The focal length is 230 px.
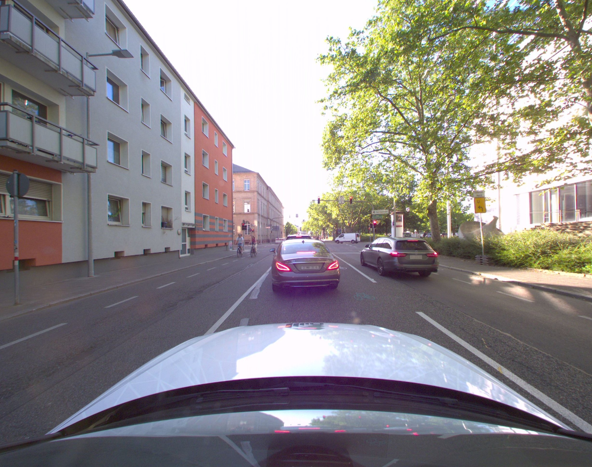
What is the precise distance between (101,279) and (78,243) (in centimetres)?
161

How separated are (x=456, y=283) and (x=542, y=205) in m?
24.2

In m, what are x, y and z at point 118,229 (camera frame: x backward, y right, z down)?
(-10.92, -8.13, -0.20)

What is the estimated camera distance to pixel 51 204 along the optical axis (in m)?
8.44

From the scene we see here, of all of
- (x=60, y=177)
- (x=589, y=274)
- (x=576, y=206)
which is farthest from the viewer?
(x=576, y=206)

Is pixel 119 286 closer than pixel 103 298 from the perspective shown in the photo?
No

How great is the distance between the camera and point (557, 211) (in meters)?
18.1

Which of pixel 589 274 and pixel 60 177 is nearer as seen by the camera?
pixel 589 274

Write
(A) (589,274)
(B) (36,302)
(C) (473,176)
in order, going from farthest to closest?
(C) (473,176), (A) (589,274), (B) (36,302)

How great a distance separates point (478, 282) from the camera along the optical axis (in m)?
7.51

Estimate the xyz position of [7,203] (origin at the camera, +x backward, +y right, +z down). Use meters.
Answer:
(-7.25, -8.67, -0.89)

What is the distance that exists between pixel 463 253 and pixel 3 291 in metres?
18.4

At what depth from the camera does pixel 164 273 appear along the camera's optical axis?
414 inches

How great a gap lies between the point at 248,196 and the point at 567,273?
1666 inches

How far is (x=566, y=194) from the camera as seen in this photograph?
71.6 feet

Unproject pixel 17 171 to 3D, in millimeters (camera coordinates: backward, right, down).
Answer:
(-7148, -8274, -1814)

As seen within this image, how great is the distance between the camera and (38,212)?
27.1 ft

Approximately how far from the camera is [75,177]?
8.97 metres

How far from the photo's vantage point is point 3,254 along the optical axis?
6805 millimetres

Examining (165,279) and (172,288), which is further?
(165,279)

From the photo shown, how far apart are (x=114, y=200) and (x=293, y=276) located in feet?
34.6

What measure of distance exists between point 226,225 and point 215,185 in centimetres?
504

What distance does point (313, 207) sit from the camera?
235 ft
